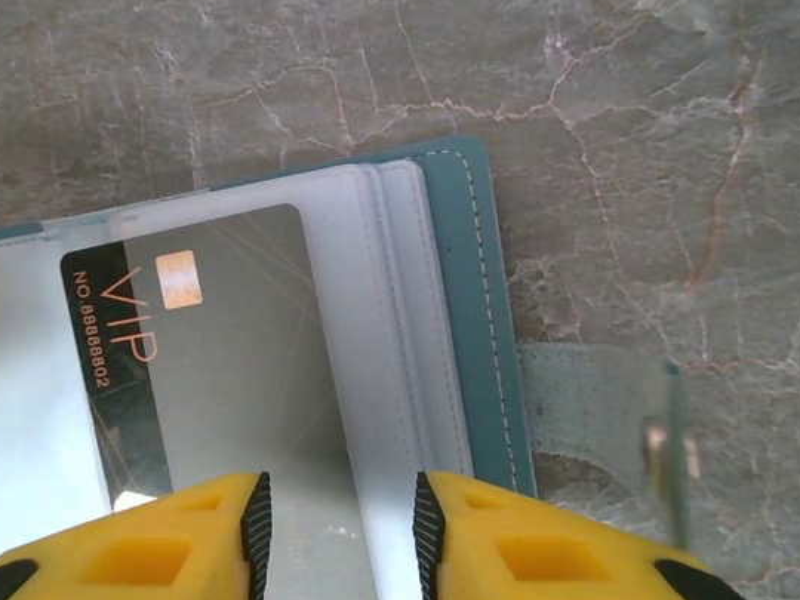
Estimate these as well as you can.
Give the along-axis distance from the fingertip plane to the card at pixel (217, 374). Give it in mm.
29 millimeters
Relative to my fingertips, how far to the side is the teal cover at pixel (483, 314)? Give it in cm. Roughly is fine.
3 centimeters right
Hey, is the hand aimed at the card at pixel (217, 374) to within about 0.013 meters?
nope
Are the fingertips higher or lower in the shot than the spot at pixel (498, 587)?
higher
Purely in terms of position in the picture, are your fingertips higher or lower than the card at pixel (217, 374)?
lower
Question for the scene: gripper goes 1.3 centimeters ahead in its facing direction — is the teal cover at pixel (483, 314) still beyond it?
yep
